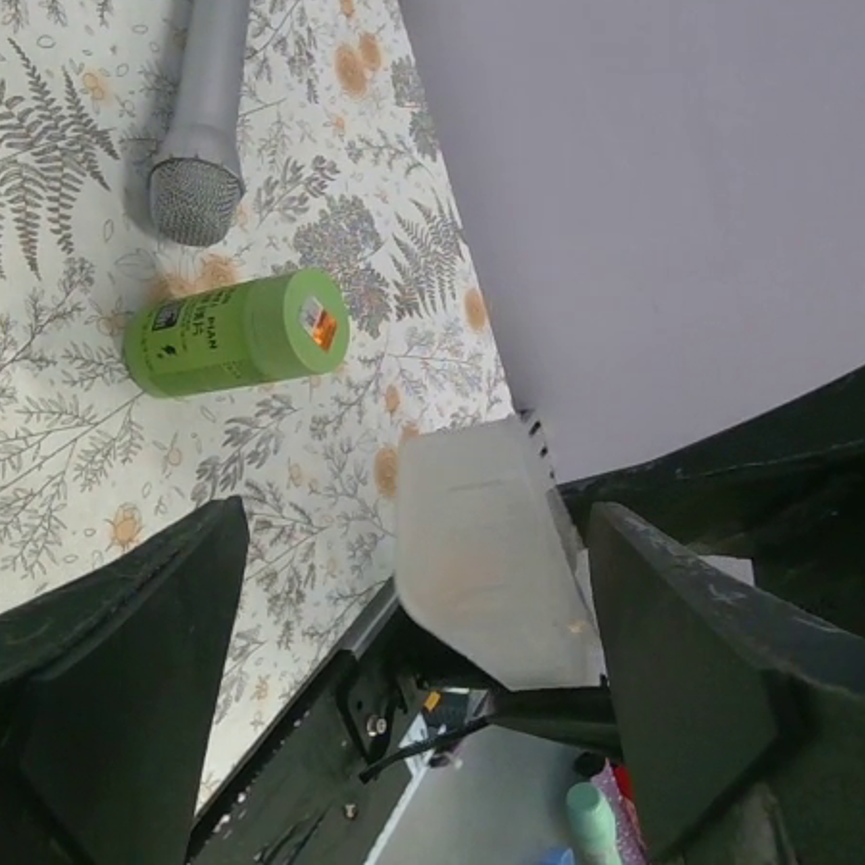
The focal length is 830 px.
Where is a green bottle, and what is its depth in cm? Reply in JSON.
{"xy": [260, 331], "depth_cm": 37.2}
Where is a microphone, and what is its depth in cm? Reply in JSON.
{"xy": [197, 187], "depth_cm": 41.9}
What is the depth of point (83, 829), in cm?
8.1
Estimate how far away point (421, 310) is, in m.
0.682
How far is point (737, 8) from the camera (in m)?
0.639
